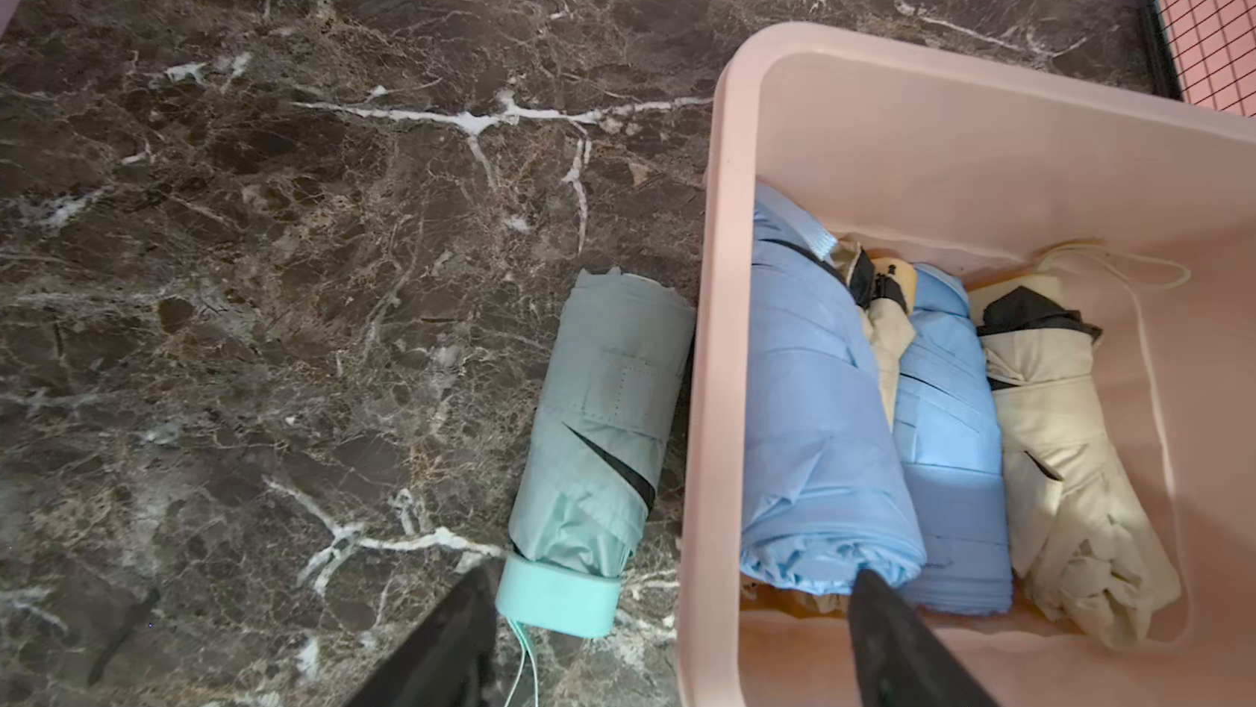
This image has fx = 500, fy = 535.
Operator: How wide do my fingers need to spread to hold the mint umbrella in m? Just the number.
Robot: 0.063
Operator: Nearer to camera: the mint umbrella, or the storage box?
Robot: storage box
